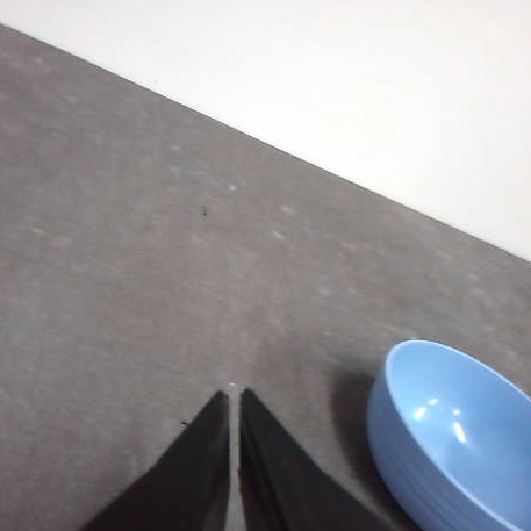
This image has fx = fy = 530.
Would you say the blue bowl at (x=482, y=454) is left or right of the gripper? right
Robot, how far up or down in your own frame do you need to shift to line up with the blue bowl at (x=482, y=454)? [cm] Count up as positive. -15.0
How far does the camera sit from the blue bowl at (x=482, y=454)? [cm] 33.4
